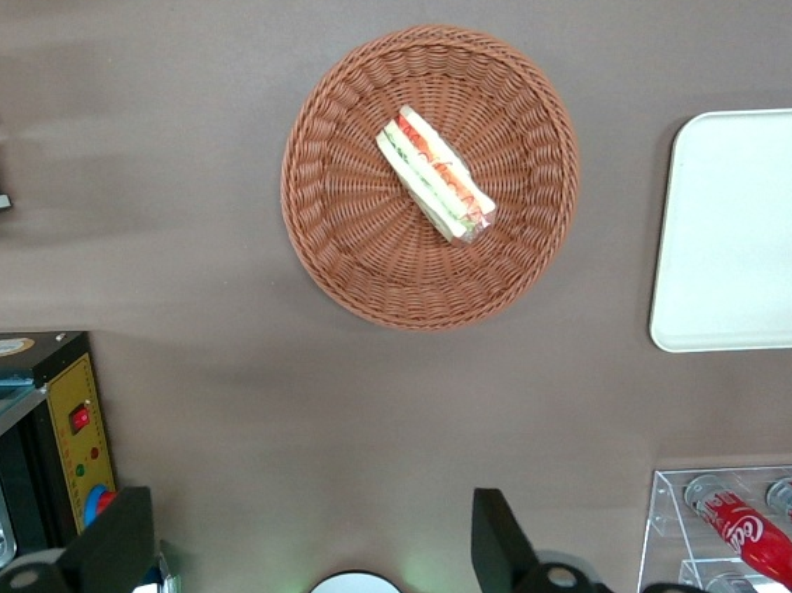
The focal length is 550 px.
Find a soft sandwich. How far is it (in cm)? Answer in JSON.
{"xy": [435, 175], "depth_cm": 49.2}
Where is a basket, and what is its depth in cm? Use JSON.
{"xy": [351, 253], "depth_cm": 59.5}
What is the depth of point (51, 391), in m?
0.547
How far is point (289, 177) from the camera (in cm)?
53.2
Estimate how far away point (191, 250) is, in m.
0.610
